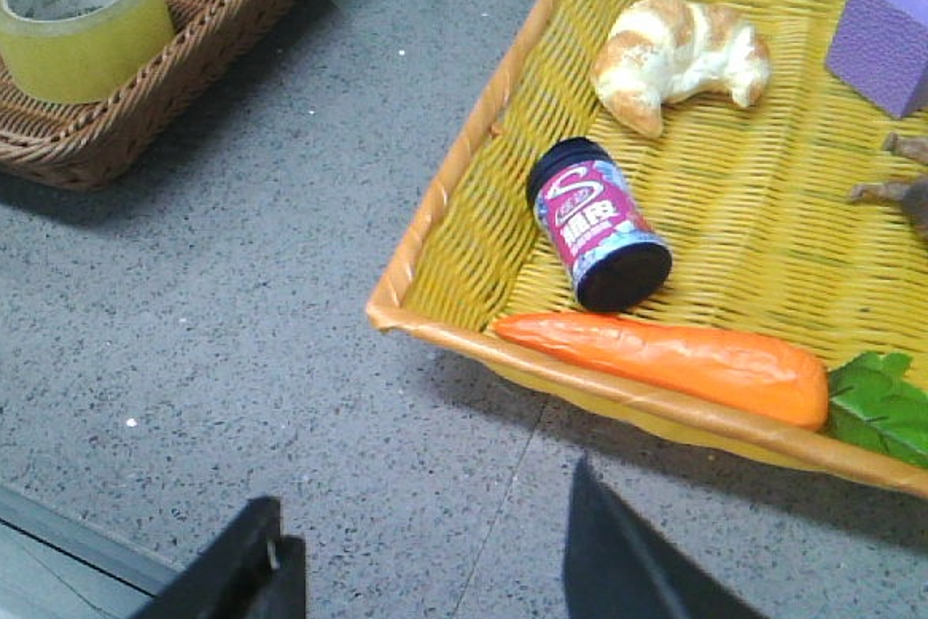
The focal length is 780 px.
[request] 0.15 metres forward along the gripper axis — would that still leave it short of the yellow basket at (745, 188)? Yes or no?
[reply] yes
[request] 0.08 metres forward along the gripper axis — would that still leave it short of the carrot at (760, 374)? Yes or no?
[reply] yes
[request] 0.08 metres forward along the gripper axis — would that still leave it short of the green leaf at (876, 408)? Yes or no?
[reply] yes
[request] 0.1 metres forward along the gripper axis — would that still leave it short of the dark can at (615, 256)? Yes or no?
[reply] yes
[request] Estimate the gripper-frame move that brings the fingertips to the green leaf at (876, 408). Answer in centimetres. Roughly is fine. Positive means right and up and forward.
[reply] 18, -6, 18
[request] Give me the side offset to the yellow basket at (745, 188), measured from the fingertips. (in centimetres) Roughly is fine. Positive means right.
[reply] 18
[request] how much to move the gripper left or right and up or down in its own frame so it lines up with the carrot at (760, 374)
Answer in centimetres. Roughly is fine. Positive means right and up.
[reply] 13, -6
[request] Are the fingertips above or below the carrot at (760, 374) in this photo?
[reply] below
